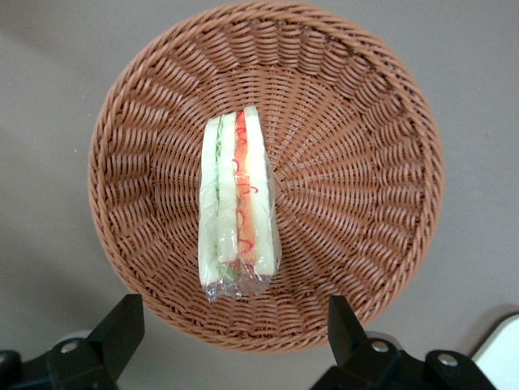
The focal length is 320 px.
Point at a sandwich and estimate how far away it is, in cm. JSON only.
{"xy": [237, 211], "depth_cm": 21.3}
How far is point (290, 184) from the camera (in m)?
0.298
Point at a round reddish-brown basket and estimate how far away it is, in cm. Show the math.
Position in the image: (365, 122)
Edges: (87, 176), (443, 176)
Size in the image = 443 - 87 = 356 px
True size ≈ 29.2 cm
Distance from the camera = focal length * true size / size in the image = 320 * 29.2 / 356 = 26.2 cm
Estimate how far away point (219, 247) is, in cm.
20.2
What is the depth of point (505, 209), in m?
0.312
